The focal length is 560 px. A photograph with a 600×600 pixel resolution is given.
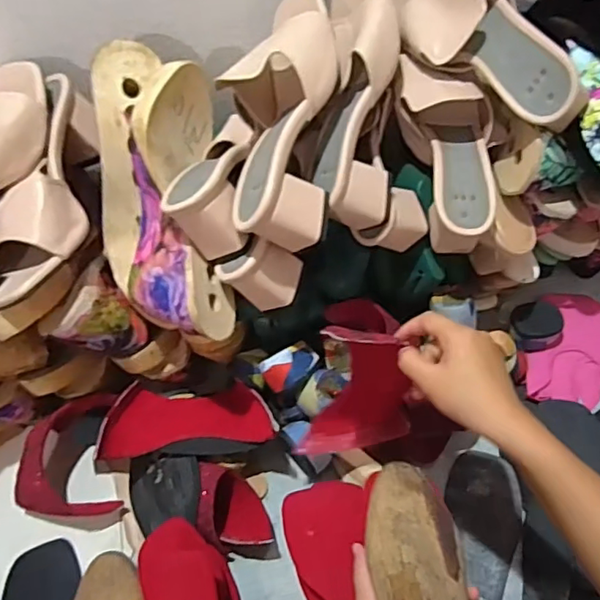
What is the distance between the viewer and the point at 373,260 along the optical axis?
24.21 inches

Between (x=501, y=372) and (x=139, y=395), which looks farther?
(x=139, y=395)

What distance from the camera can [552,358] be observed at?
24.90 inches

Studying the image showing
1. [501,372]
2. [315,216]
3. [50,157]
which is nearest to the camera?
[501,372]

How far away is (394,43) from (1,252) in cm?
38.0

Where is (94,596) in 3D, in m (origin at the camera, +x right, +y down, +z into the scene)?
(-0.201, 0.296, 0.552)

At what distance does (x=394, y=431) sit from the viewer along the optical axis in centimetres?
57.3

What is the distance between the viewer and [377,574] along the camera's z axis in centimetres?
40.4

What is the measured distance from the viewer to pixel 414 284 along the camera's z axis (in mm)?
605

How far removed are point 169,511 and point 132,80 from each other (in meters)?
0.405

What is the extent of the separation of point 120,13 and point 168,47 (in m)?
0.048

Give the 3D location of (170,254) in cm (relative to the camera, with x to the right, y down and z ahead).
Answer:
(-10.7, -3.4, 53.1)

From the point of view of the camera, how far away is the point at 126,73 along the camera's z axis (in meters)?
0.577

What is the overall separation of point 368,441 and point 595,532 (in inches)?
10.98

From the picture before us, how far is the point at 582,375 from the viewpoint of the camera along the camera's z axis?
619 millimetres

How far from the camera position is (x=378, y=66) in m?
0.519

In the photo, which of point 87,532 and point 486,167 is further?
point 87,532

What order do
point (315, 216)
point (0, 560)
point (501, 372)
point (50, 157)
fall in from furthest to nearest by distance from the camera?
point (0, 560) → point (50, 157) → point (315, 216) → point (501, 372)

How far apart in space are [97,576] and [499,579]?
0.412 meters

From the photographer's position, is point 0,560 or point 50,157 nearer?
point 50,157

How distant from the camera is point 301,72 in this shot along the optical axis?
49.4 centimetres

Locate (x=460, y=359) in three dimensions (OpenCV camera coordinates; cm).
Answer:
(12.1, 4.5, 40.2)

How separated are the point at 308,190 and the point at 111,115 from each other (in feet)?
0.674
